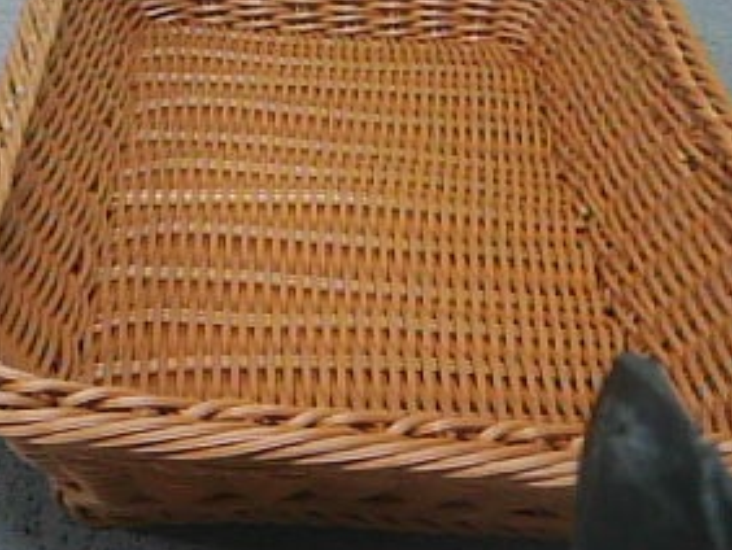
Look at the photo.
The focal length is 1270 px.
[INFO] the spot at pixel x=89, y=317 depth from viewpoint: 0.389 metres
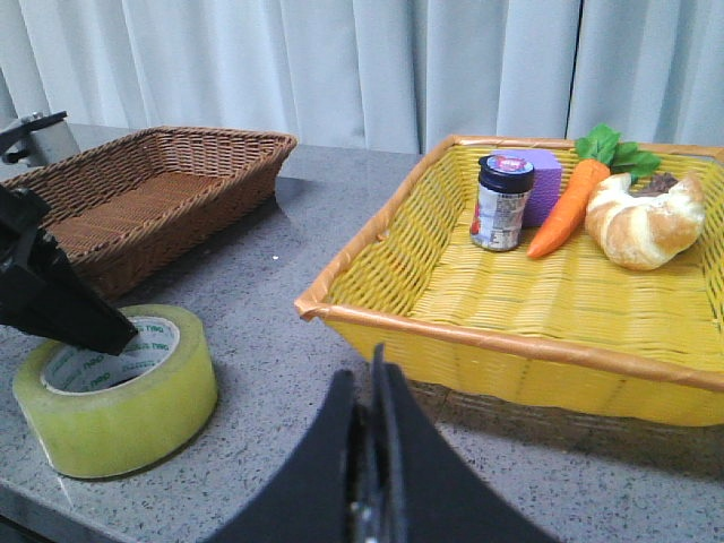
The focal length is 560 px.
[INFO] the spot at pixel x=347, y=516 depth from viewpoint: 0.066 metres
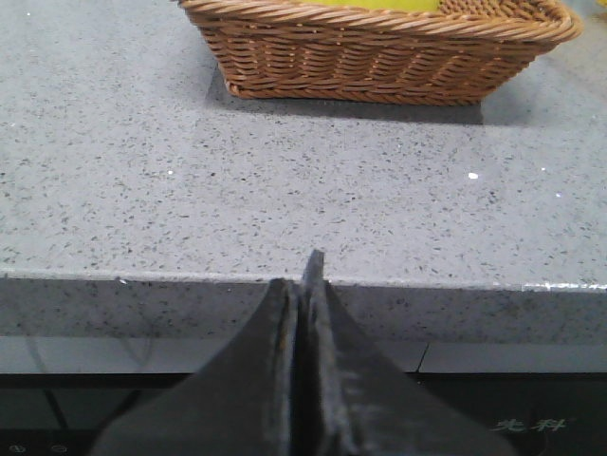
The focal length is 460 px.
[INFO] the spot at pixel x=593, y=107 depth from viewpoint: 0.340 metres
